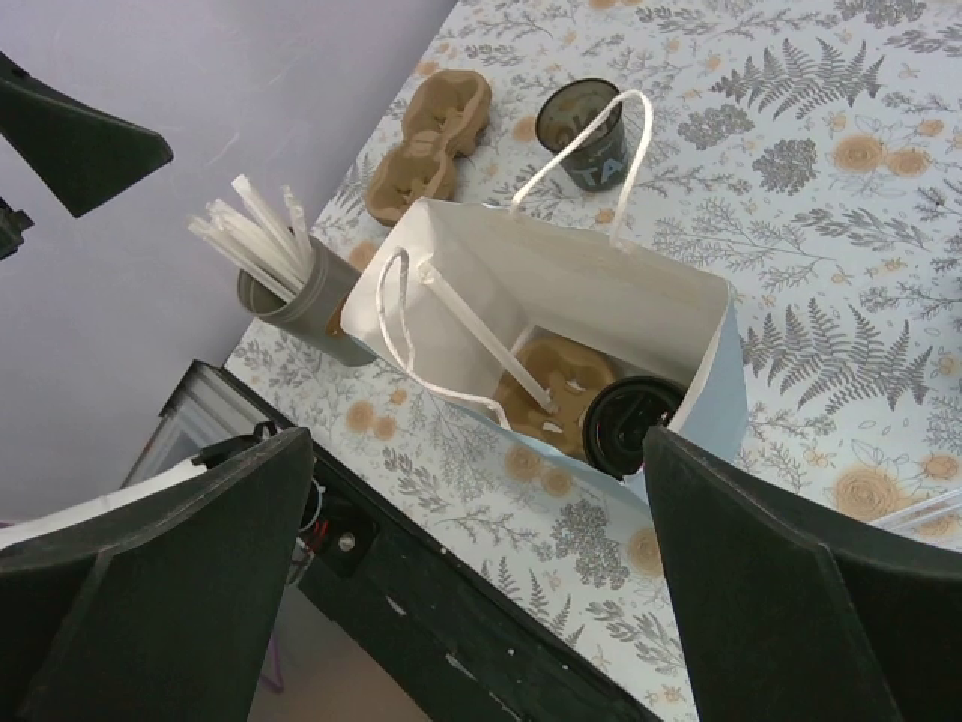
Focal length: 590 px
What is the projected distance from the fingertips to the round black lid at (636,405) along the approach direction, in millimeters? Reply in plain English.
Looking down the gripper's axis, the fingertips are behind the round black lid at (636,405) by 178 mm.
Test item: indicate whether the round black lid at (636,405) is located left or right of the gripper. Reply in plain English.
To center on the round black lid at (636,405), the arm must translate right.
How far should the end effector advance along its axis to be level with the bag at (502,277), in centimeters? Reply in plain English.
To be level with the bag at (502,277), the gripper must still advance 28.7 cm.
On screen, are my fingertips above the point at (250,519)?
Yes.
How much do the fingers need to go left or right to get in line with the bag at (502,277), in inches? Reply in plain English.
I need to move sideways to line up with the bag at (502,277), and the move is 0.7 in right.
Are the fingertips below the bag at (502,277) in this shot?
Yes.
